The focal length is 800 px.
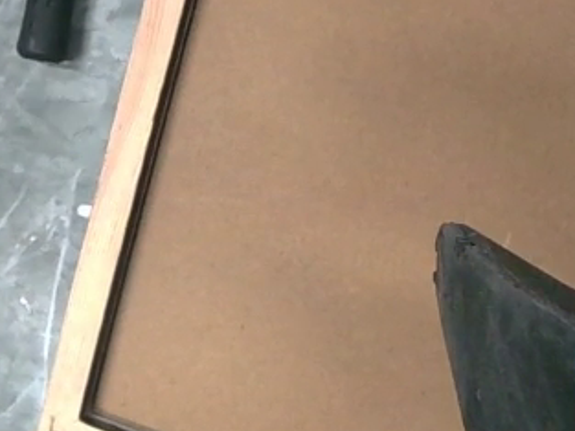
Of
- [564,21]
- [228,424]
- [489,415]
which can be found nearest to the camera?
[489,415]

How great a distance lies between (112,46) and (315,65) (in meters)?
0.083

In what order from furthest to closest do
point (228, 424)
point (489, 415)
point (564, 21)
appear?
1. point (228, 424)
2. point (564, 21)
3. point (489, 415)

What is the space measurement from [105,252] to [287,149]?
0.076 meters

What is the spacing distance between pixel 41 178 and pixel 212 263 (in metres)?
0.081

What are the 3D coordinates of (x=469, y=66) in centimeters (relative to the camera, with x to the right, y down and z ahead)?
(6.1, -5.1, 27.2)

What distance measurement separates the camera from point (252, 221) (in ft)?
0.948

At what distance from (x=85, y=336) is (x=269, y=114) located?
0.347 feet

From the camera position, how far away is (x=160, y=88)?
0.284 metres

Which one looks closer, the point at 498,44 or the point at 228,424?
the point at 498,44

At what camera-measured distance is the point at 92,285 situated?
0.292 meters

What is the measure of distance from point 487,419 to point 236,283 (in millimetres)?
177

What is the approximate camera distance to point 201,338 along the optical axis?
0.969 ft

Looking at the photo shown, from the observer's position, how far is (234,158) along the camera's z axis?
0.289 meters

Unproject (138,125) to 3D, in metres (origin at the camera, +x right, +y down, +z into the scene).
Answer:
(-0.054, -0.033, 0.286)

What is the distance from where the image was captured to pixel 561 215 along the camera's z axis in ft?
0.889

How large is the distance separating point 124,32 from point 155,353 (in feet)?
0.405

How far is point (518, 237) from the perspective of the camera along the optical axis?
0.898ft

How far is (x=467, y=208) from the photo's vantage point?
276 millimetres

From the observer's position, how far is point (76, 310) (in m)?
0.294

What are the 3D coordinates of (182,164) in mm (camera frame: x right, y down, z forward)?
(-39, -19, 292)

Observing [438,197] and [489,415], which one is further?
[438,197]
